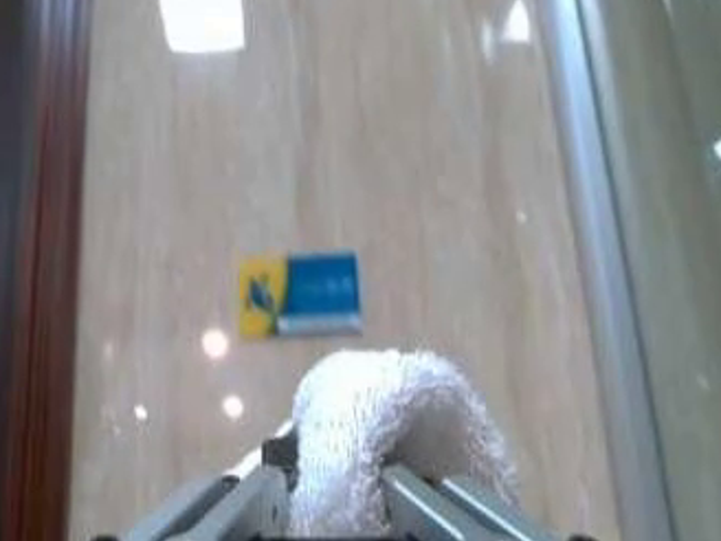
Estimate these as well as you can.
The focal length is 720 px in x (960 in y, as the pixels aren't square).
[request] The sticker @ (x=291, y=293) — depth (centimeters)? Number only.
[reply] 69.1
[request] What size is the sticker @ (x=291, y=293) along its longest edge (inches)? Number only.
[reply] 4.4
